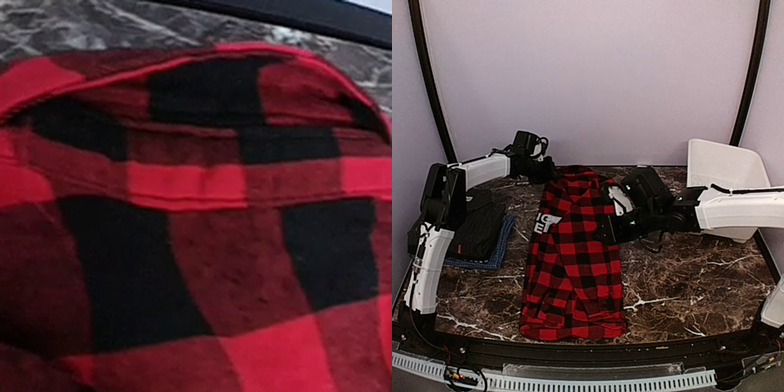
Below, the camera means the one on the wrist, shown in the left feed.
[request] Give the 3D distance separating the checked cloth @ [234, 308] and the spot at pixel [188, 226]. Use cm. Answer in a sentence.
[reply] The distance from the checked cloth @ [234, 308] to the spot at pixel [188, 226] is 2.6 cm.
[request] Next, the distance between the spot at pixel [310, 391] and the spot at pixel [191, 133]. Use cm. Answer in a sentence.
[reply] The estimated distance from the spot at pixel [191, 133] to the spot at pixel [310, 391] is 8.3 cm.
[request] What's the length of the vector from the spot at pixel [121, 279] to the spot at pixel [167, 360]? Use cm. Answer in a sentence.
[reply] Measured in 3D, the distance from the spot at pixel [121, 279] to the spot at pixel [167, 360] is 2.2 cm.
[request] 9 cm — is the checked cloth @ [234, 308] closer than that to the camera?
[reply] No
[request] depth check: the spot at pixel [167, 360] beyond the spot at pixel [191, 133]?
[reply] No
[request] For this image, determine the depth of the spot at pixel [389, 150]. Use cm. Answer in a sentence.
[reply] The spot at pixel [389, 150] lies at roughly 20.5 cm from the camera.
